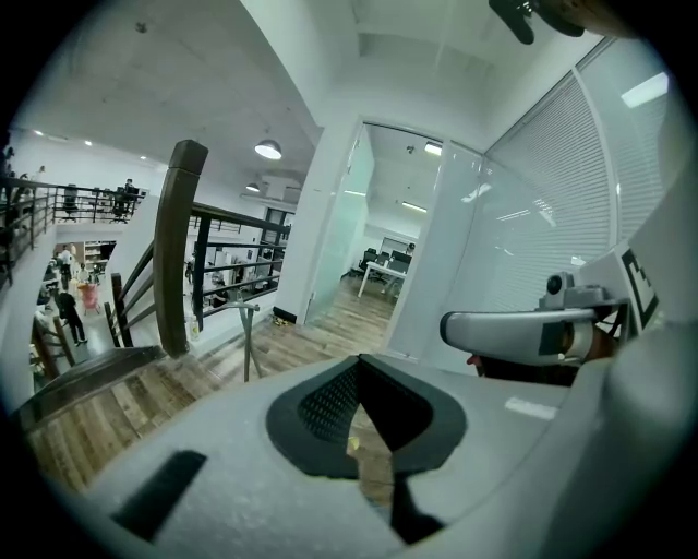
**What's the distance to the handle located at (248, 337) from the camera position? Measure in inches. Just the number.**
19.6

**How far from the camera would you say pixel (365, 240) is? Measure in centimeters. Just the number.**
529.7

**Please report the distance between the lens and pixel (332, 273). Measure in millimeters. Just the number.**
2131

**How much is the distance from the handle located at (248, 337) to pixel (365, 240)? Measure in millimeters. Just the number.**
5045

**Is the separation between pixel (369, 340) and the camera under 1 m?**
No

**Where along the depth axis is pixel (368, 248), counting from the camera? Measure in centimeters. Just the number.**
532.1

